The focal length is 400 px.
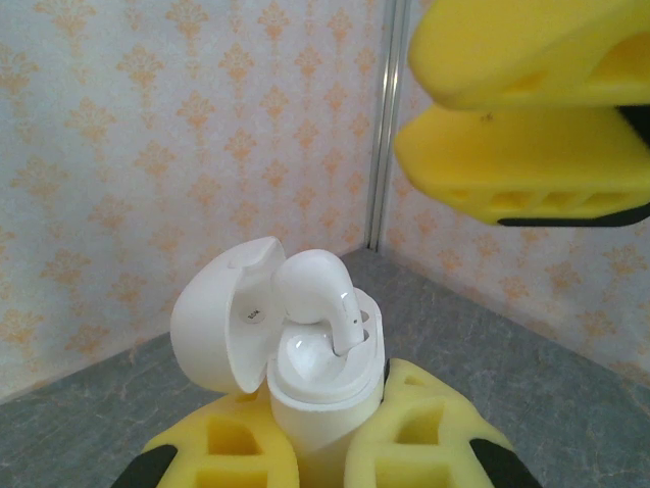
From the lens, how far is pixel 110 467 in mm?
456

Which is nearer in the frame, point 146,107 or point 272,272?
point 272,272

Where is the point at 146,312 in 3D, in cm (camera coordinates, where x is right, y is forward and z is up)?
(-29.0, 64.4, -11.2)

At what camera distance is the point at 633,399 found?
584 mm

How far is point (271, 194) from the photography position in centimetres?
73.9

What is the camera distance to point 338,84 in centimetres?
75.0

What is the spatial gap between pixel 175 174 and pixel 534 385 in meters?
0.62

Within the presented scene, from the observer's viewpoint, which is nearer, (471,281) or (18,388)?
(18,388)

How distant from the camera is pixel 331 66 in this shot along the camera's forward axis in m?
0.72

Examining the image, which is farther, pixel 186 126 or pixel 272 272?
pixel 186 126

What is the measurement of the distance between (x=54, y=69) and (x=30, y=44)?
1.20 inches

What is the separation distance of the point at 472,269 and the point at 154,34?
27.25 inches

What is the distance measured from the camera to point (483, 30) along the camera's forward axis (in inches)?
2.39

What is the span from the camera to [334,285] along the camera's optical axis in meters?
0.07

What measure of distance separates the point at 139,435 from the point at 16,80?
1.432ft

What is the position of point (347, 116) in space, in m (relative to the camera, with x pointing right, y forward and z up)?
(0.044, 0.797, 0.252)

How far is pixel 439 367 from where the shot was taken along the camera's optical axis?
2.048 feet

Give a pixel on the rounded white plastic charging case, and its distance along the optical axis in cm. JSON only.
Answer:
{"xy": [319, 398], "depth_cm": 6.3}
